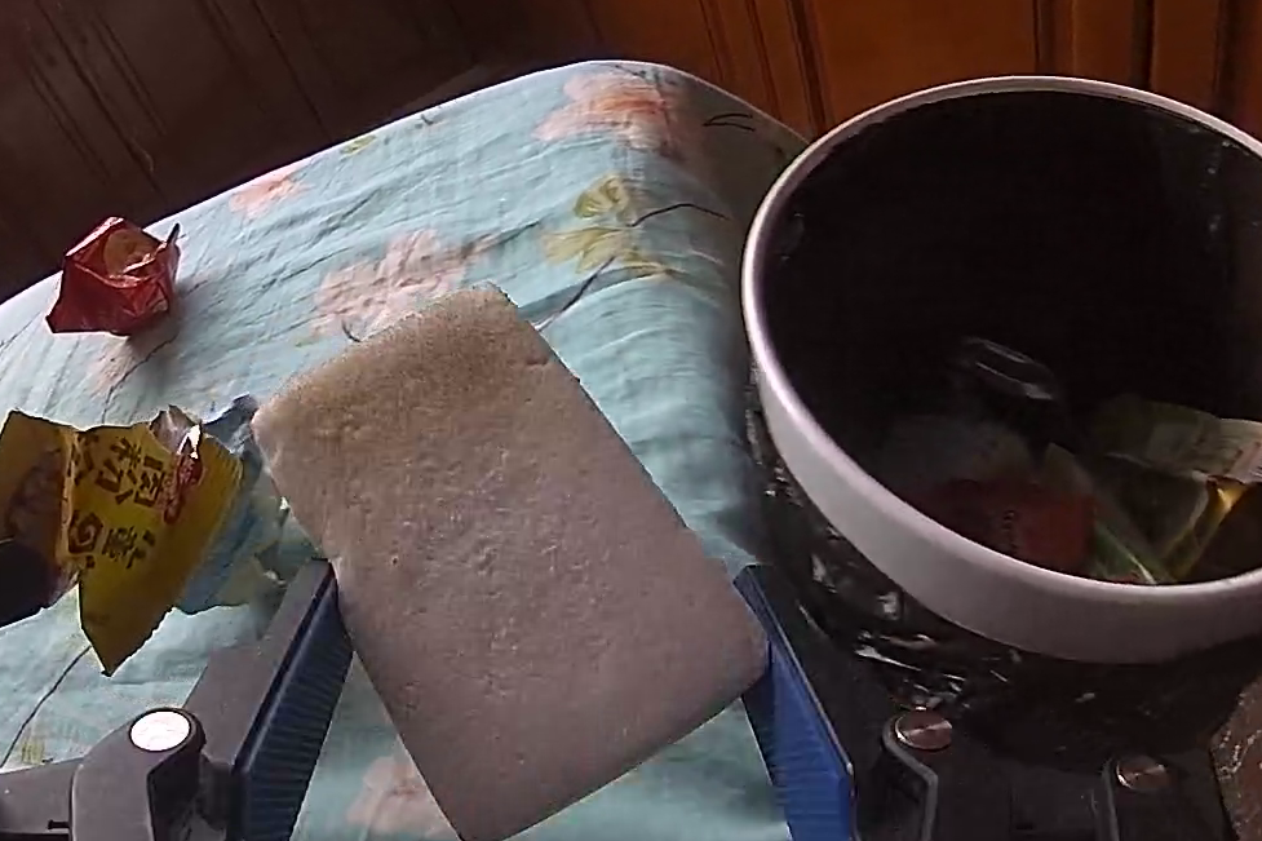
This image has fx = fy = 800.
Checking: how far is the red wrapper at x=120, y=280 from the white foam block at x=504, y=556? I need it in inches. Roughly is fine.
14 inches
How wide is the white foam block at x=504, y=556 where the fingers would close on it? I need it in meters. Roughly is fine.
0.05 meters
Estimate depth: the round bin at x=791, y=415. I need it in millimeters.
173 millimeters
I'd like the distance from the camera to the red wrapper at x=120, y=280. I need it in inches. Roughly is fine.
15 inches
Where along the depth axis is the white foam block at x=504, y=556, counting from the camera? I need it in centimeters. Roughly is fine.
11 centimeters
